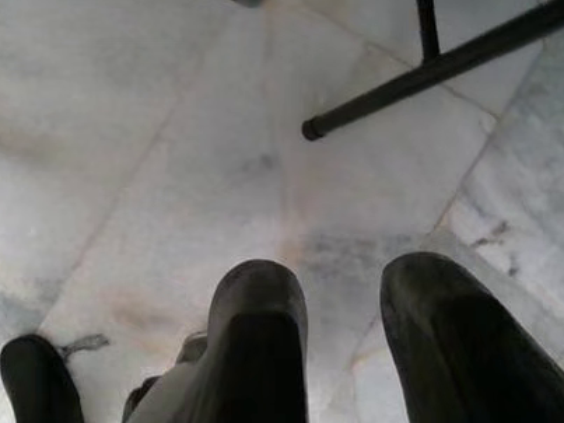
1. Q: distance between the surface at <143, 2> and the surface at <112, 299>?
about 0.340 m
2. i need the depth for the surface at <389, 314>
about 0.108 m
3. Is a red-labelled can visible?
no
